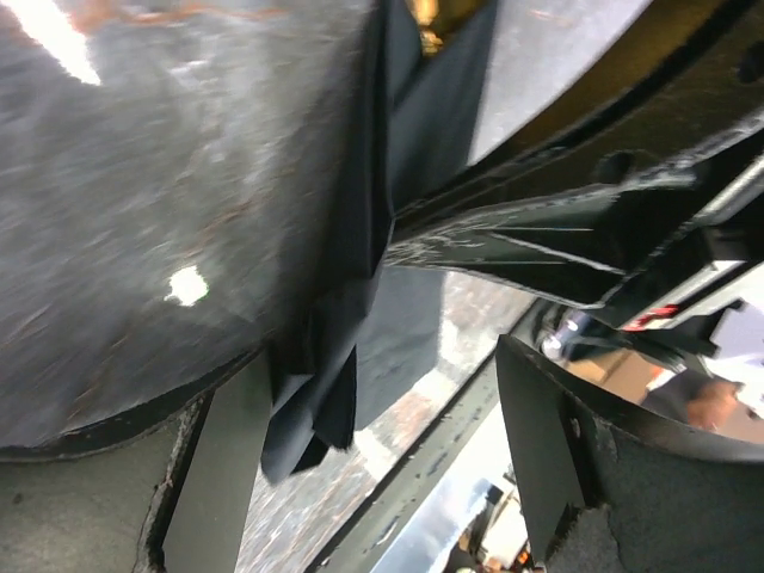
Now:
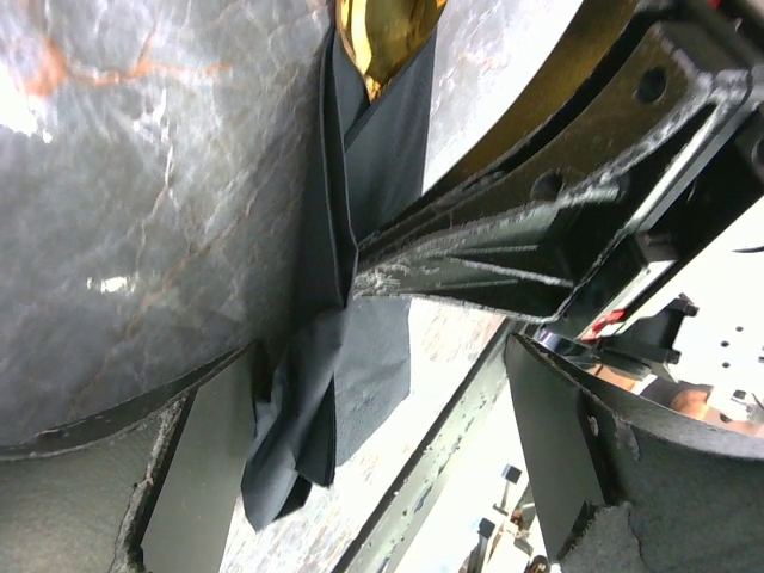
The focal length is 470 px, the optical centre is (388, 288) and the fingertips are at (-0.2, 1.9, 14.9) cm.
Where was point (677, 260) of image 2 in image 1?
[746, 261]
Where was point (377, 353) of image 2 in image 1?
[408, 322]
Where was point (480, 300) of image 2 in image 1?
[522, 280]
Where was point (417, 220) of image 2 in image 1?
[465, 190]
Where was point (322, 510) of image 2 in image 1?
[339, 468]
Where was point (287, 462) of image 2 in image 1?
[305, 421]
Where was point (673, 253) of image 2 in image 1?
[744, 253]
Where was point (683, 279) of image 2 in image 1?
[748, 282]
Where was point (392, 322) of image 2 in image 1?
[426, 293]
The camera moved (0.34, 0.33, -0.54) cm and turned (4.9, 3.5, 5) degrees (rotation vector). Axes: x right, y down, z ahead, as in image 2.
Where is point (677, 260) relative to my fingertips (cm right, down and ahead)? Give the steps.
Same point in image 1: (746, 261)
Lens distortion: small, but the shift is too small to rely on once the turn is undone
Estimated depth ~ 13.2 cm
Right of the camera = (x - centre x) * depth / focal length = (677 - 388) * 13.2 / 470 = 8.1 cm
Down from the camera = (y - centre y) * depth / focal length = (260 - 288) * 13.2 / 470 = -0.8 cm
Offset = (right, down, depth) - fingertips = (8.1, -0.8, 13.2) - (-0.2, 1.9, 14.9) = (8.3, -2.7, -1.7) cm
Between the fingers? no
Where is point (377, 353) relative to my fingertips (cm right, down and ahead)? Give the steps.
Same point in image 1: (408, 322)
Lens distortion: small
Corrected for the turn = (408, 322) rotated by (-4.9, -3.5, -5) degrees = (384, 362)
Disparity in y = 362 - 353 = 9 px, too small to triangulate
Estimated depth ~ 20.3 cm
Right of the camera = (x - centre x) * depth / focal length = (377 - 388) * 20.3 / 470 = -0.5 cm
Down from the camera = (y - centre y) * depth / focal length = (353 - 288) * 20.3 / 470 = 2.8 cm
Offset = (right, down, depth) - fingertips = (-0.5, 2.8, 20.3) - (-0.2, 1.9, 14.9) = (-0.3, 0.9, 5.4) cm
Between the fingers? no
